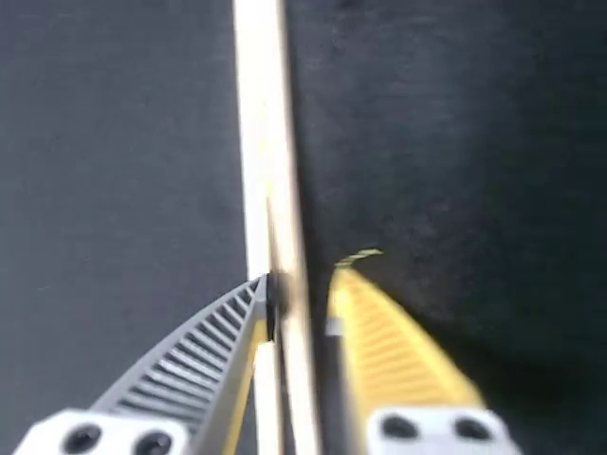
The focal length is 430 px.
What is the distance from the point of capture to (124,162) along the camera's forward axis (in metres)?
0.153

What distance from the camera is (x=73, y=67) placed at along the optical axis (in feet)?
0.492

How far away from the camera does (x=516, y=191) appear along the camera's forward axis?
0.120 m

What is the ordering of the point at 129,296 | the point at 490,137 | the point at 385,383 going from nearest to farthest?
1. the point at 385,383
2. the point at 490,137
3. the point at 129,296

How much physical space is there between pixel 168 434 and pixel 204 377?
0.75 inches

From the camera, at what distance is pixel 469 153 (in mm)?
121

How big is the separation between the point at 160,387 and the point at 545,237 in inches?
4.17

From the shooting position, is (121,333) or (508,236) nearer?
(508,236)

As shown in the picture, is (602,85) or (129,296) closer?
(602,85)

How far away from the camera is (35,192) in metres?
0.166

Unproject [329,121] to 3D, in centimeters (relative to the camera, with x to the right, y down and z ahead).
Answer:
(1.1, -3.1, 13.1)

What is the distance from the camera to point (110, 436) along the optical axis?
0.230 ft

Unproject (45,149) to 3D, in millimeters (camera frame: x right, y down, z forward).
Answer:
(-91, -27, 160)

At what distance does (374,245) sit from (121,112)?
9.6cm

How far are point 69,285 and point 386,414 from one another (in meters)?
0.143

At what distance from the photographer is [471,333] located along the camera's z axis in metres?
0.131

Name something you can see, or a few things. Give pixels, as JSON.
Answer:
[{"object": "wooden chopstick", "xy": [266, 142]}]

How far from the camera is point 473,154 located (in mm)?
121
